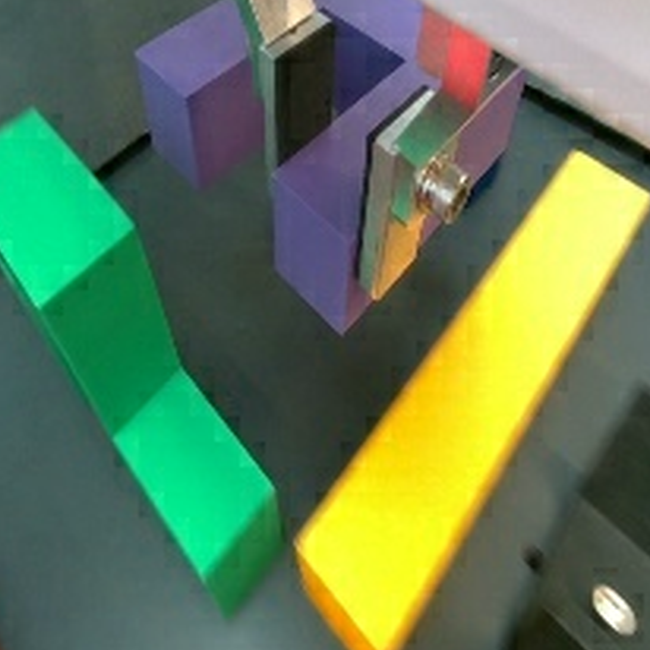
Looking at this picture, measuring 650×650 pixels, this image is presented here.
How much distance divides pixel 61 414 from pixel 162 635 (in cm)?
9.1

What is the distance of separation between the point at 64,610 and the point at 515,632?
0.16m

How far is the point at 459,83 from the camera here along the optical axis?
110 millimetres

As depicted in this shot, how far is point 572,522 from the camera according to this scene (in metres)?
0.20

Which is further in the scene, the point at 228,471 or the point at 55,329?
the point at 228,471

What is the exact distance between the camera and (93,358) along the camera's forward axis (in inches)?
5.67

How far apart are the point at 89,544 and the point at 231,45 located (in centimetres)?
15.6

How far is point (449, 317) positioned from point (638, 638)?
0.12m

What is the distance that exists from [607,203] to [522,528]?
11.8 centimetres

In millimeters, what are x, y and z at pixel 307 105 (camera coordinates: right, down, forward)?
(-5, -50, 148)

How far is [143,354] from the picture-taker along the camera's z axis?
0.526 feet

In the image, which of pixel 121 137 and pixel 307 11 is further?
pixel 121 137

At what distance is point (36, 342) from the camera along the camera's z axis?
9.39 inches

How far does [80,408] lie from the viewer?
22.2 cm

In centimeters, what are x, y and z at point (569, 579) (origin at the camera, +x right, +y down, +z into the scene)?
(9.0, 7.0, 18.5)

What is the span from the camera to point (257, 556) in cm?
17.6

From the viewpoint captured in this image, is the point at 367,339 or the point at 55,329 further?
the point at 367,339

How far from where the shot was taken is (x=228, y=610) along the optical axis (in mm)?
178

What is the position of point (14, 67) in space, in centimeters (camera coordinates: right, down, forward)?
(-16.8, -10.4, 25.7)

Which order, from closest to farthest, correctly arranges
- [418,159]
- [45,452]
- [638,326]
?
1. [418,159]
2. [45,452]
3. [638,326]

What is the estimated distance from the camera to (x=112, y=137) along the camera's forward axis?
0.29 metres

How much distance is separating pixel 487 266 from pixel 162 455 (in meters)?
0.18

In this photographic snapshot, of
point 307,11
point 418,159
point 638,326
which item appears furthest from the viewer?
point 638,326
